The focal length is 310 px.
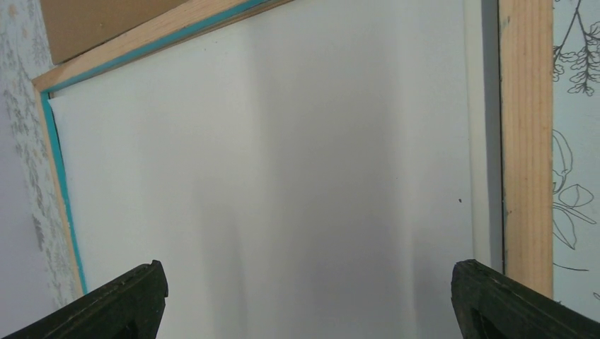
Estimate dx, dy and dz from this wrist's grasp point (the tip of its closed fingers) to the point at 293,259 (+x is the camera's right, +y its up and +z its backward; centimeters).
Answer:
(-0.7, -2.4, -10.3)

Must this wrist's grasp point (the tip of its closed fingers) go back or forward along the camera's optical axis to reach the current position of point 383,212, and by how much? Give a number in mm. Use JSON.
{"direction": "forward", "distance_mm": 65}

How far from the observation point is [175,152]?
243mm

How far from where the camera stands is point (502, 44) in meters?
0.109

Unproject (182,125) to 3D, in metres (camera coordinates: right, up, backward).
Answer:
(-0.091, 0.033, -0.234)

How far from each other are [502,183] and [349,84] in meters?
0.083

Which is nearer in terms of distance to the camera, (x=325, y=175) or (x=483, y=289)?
(x=483, y=289)

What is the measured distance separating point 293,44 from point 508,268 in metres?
0.148

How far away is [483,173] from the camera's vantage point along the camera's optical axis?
129 millimetres

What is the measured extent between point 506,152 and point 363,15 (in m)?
0.089

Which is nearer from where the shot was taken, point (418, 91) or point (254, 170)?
point (418, 91)

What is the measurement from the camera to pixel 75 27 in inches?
11.27

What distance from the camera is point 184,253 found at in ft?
0.858

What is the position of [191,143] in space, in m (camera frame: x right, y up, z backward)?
(-0.083, 0.019, -0.231)

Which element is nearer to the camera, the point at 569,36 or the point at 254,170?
the point at 569,36

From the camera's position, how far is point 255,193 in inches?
8.08

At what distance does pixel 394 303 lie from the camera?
0.543 ft

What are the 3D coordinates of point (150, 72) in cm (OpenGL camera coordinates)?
(-12.0, 7.6, -24.1)

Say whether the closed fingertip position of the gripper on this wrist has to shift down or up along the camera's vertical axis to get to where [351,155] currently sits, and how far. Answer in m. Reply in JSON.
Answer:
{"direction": "up", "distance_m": 0.042}

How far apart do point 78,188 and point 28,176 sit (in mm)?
165

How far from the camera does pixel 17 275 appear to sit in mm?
444

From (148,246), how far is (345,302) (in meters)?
0.203

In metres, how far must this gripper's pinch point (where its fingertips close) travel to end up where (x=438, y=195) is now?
0.082

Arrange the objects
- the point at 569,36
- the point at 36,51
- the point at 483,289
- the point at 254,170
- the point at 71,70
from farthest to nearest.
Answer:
the point at 36,51, the point at 71,70, the point at 254,170, the point at 569,36, the point at 483,289

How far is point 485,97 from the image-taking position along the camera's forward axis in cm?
12.4

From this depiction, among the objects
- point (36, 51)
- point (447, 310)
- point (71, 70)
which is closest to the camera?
point (447, 310)

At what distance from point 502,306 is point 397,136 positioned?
0.301 feet
